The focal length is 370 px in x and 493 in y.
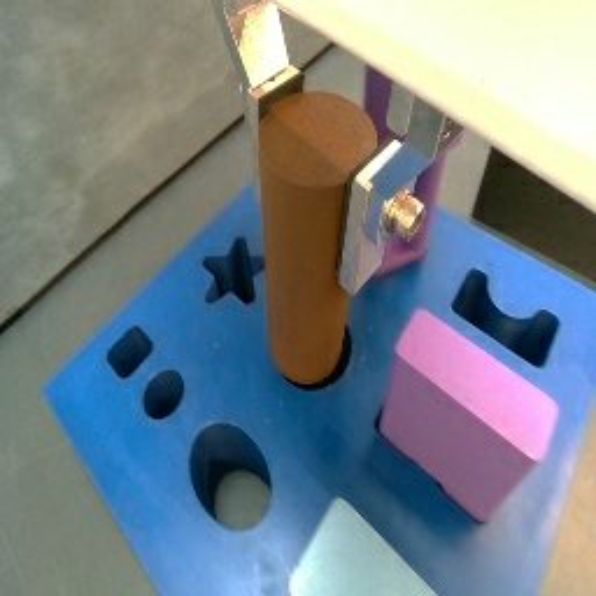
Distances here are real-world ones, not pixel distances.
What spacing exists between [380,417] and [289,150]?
0.110 meters

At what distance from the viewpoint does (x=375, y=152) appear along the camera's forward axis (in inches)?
4.80

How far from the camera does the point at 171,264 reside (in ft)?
0.795

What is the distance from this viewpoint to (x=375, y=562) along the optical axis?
0.102 meters

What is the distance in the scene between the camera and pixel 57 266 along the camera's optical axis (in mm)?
311

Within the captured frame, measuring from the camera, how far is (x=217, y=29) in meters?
0.396

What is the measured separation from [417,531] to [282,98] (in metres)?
0.144

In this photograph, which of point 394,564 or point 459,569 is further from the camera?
point 459,569

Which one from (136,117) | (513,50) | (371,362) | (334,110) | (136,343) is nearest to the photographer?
(513,50)

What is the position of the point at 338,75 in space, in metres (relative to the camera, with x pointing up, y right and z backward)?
(0.210, 0.059, -0.451)

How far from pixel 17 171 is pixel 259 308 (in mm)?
238

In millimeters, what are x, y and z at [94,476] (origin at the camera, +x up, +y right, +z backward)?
(-64, -96, -176)

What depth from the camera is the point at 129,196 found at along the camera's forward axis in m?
0.345

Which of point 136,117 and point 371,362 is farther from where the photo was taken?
point 136,117

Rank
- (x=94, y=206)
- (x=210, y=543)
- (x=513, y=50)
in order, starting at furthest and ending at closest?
(x=94, y=206), (x=210, y=543), (x=513, y=50)

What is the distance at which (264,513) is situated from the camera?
0.207 metres

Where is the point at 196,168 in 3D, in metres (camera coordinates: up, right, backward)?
(0.103, -0.098, -0.379)

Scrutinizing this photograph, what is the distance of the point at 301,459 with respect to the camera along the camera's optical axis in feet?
0.563

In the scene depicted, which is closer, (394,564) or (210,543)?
(394,564)

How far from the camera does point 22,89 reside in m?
0.303

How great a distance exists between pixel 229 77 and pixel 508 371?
371 mm

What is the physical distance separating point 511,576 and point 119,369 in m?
0.212

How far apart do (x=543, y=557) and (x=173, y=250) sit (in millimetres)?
293
